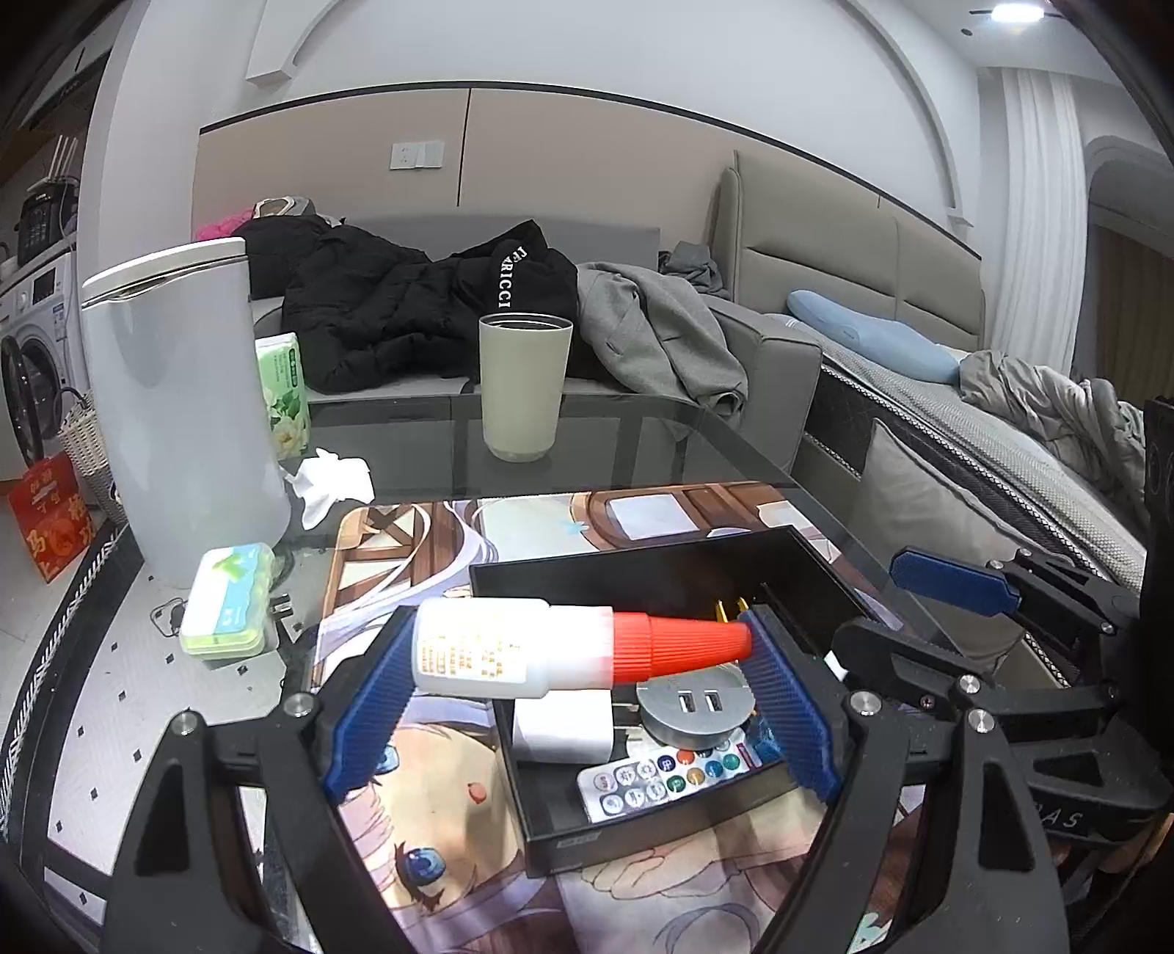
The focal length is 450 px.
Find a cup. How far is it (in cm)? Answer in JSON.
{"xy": [523, 349], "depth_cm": 36.4}
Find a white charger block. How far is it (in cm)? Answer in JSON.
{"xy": [564, 726], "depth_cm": 16.8}
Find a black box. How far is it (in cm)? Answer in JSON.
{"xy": [776, 568], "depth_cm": 24.1}
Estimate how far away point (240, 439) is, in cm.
24.1
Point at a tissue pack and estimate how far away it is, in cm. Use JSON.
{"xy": [279, 359], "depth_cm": 32.9}
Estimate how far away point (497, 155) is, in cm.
112.8
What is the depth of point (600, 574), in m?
0.206
